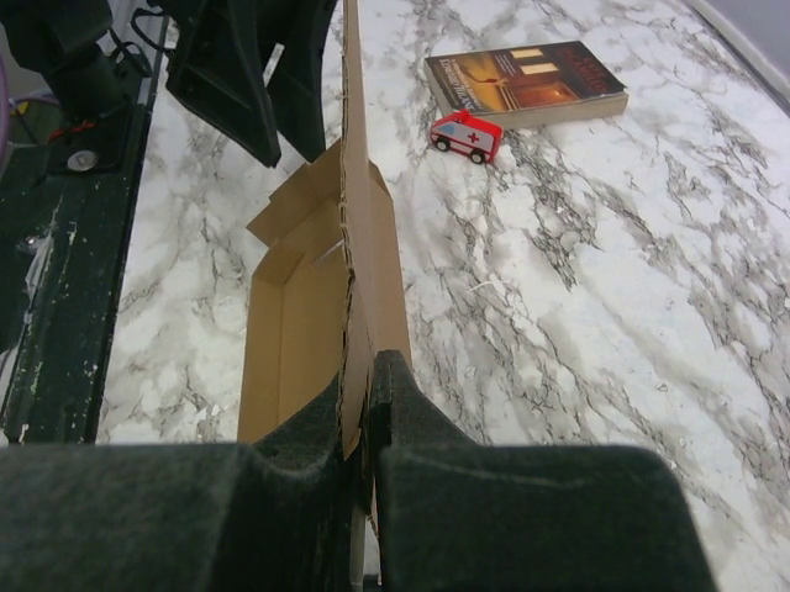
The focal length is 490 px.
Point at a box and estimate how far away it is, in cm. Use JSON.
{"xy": [327, 308], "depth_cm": 35.2}
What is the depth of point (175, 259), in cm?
42.6
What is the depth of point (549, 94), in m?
0.522
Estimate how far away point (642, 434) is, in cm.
34.5
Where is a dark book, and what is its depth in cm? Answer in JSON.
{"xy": [536, 85], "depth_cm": 53.3}
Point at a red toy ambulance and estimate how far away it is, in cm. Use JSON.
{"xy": [459, 132], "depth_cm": 47.7}
